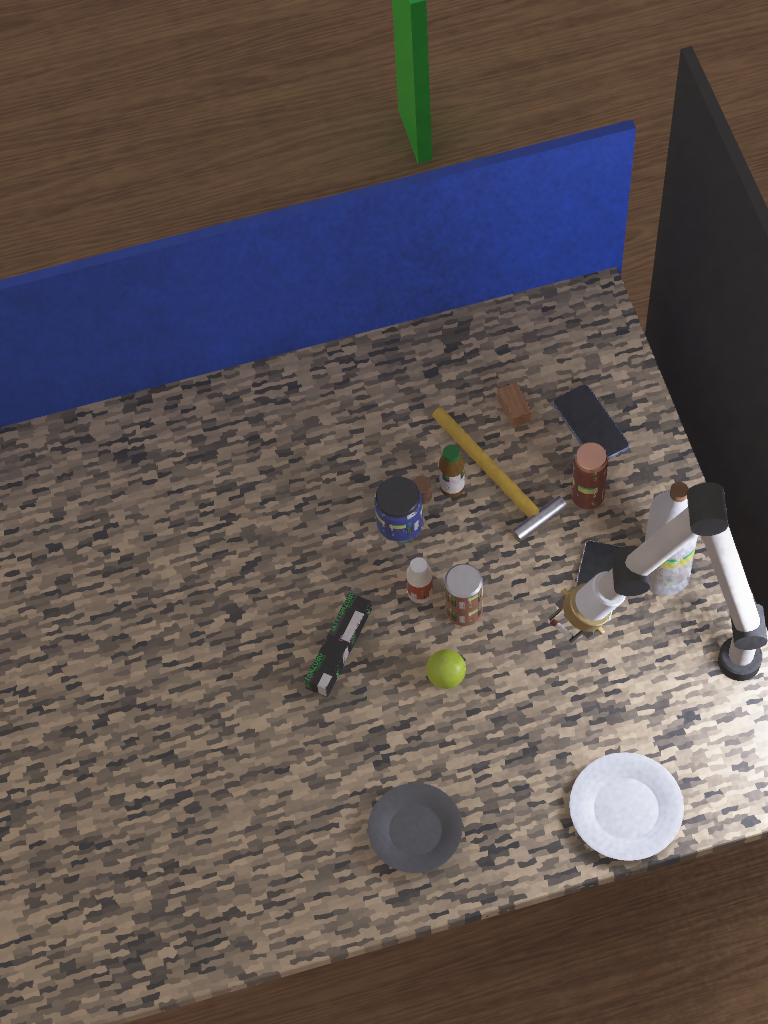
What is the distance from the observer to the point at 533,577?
3608mm

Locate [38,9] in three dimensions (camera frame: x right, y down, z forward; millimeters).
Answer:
(-946, -1376, 5522)

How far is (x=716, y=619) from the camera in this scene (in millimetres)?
3553

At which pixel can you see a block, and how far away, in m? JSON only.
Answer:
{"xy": [514, 404], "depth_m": 3.738}

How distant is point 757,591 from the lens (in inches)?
152.34

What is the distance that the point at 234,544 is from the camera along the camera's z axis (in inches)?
144.35

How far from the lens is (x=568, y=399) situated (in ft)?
12.372

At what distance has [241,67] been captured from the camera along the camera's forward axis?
17.691 ft

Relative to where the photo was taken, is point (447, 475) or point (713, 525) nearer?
point (713, 525)

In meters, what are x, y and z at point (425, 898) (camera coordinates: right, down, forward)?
(0.069, 0.640, 3.337)

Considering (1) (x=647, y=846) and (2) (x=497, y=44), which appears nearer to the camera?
(1) (x=647, y=846)

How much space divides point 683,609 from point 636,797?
0.366 meters

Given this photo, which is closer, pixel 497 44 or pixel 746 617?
pixel 746 617

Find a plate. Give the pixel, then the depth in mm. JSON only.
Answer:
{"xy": [415, 828], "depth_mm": 3391}

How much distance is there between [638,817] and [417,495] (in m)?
0.683

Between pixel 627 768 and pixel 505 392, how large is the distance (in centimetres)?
76.0

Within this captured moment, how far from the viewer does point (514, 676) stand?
3519mm

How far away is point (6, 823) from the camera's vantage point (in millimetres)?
3432

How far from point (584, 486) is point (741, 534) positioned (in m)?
0.444
